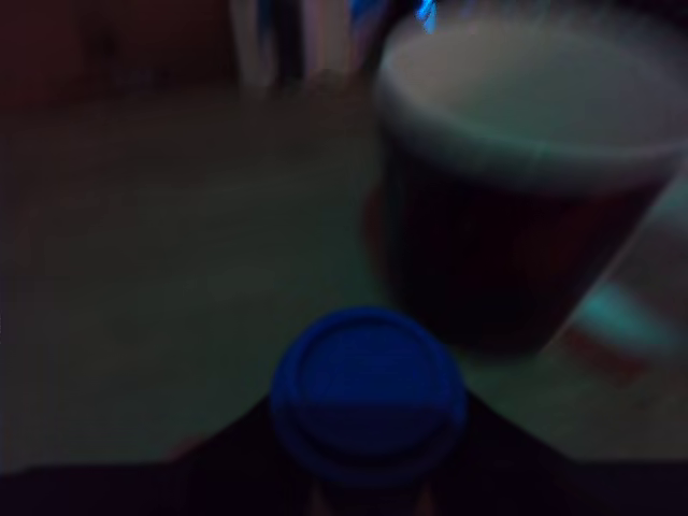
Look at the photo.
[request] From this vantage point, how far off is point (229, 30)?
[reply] 257 mm
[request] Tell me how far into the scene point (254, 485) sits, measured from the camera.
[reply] 71 mm
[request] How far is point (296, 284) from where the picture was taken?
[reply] 179 mm
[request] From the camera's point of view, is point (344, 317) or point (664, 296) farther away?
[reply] point (664, 296)
